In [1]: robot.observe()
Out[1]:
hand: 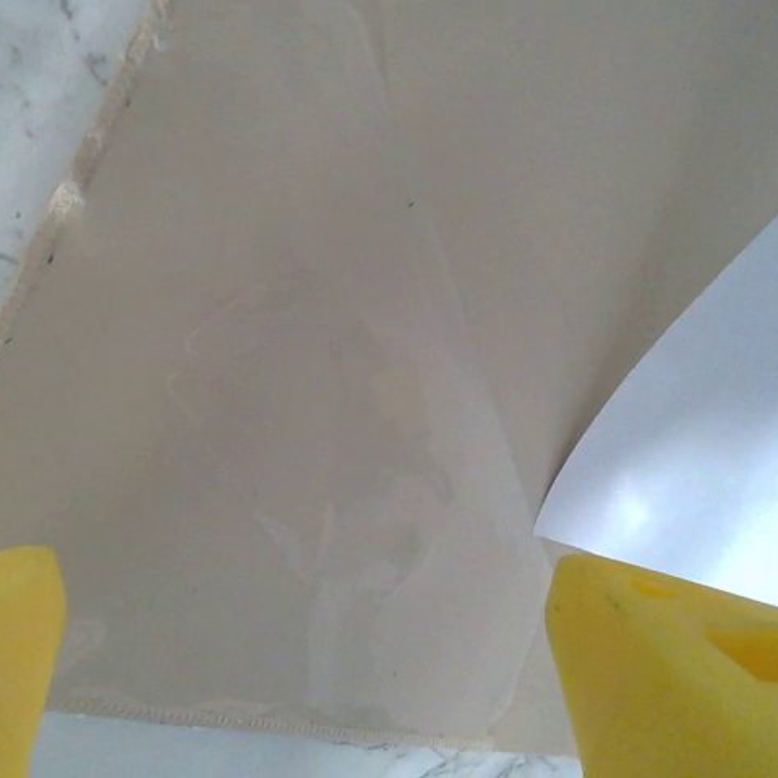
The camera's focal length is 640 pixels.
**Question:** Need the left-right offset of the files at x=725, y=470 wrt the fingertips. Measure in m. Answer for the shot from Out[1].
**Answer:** Right: 0.170 meters

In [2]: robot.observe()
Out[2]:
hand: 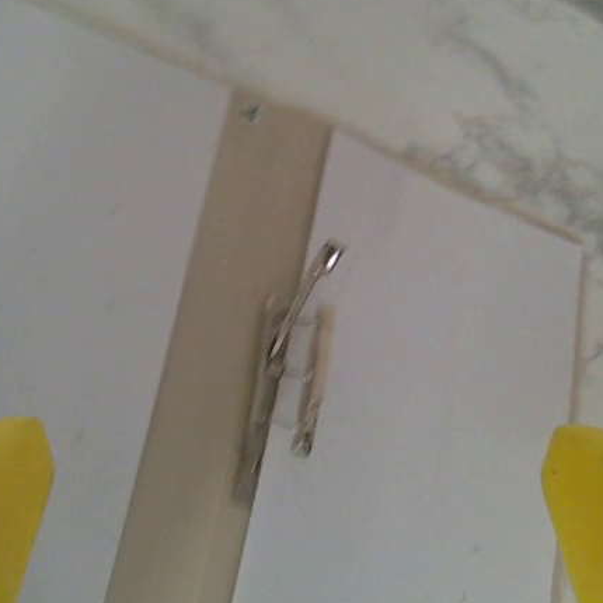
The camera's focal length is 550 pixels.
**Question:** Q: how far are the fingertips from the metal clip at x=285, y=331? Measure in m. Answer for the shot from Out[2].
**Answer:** 0.182 meters

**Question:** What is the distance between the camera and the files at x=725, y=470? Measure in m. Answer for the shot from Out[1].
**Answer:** 0.258 meters

